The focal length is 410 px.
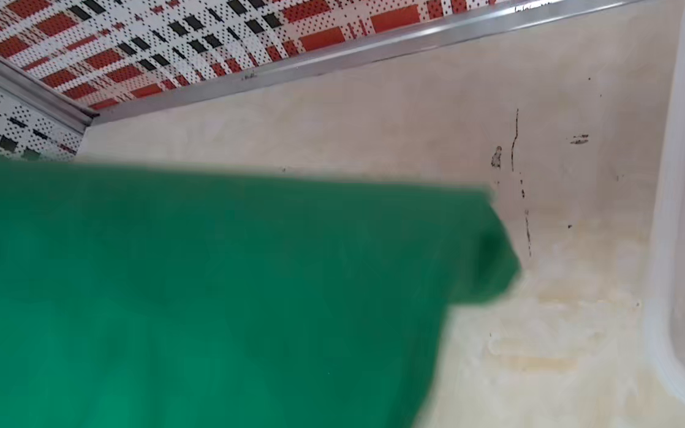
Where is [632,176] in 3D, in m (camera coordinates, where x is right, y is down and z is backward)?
(0.244, -0.030, -0.315)

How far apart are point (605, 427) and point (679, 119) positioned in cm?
20.1

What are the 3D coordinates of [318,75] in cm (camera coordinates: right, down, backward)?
(-2.6, -16.9, -57.1)

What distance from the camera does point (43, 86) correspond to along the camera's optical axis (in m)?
0.820

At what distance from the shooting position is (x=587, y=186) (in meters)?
0.333

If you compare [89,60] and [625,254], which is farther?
[89,60]

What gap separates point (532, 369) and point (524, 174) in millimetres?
166

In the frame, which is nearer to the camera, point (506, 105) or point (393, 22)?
point (506, 105)

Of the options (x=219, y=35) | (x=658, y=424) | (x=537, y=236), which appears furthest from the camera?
(x=219, y=35)

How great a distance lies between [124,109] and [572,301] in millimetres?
790

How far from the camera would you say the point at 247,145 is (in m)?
0.587

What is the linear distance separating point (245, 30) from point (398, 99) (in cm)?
27.8

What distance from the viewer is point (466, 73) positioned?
447 mm

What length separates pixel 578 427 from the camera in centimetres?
27.0

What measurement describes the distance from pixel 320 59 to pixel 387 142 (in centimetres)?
19.6

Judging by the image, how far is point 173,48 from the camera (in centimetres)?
69.2

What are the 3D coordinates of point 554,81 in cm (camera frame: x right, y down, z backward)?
(21.1, -12.3, -38.9)

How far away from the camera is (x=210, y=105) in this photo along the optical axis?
665 millimetres

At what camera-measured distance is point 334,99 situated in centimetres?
53.6

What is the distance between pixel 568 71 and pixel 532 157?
0.092m

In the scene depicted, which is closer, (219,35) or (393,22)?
(393,22)

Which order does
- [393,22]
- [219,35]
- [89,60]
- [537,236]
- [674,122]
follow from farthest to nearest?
[89,60] → [219,35] → [393,22] → [537,236] → [674,122]

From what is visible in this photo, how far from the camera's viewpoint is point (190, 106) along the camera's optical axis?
690 millimetres
